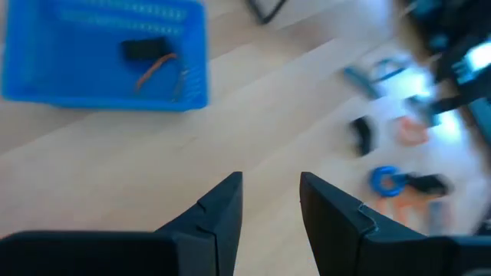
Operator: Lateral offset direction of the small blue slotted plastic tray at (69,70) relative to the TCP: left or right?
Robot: left
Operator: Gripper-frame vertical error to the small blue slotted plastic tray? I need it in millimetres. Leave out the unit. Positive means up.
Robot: 38
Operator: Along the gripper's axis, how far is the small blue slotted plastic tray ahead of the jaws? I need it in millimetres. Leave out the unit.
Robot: 158
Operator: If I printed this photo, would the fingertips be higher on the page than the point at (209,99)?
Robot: no
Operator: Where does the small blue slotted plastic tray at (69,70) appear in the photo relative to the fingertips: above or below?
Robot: above
